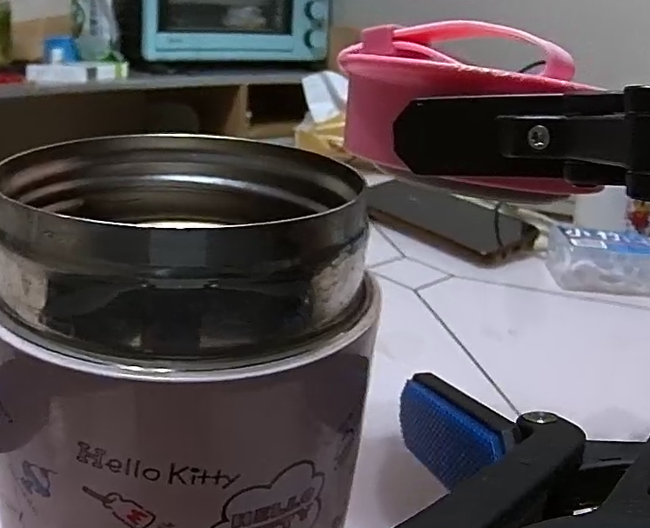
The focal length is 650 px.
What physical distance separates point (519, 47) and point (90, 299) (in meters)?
1.143

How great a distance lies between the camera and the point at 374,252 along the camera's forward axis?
1.618ft

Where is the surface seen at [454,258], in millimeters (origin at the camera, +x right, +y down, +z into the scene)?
(99, -3, 490)

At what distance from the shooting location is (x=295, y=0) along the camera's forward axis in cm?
132.8

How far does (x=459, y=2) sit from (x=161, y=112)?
65.0cm

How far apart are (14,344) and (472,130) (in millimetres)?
110

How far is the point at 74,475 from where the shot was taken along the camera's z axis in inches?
3.88

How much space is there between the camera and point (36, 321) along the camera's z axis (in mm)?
96

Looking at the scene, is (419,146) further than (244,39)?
No

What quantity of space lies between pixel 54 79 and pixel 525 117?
1.061 m

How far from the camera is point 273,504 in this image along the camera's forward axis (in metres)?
0.107

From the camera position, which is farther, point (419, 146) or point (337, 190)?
point (419, 146)

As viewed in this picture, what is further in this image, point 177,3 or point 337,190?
point 177,3

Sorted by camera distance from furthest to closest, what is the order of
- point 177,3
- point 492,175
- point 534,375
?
1. point 177,3
2. point 534,375
3. point 492,175

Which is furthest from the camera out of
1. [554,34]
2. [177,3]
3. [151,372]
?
[177,3]

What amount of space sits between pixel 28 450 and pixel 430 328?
0.300 m

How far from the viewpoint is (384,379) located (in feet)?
1.048

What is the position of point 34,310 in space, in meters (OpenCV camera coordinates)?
(-0.045, 0.008, 0.095)

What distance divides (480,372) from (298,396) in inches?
9.87

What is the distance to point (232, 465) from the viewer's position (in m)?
0.099

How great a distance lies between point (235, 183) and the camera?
13.6 cm

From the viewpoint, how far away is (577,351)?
0.361 meters

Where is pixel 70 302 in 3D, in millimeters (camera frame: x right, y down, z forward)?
(-38, 6, 92)
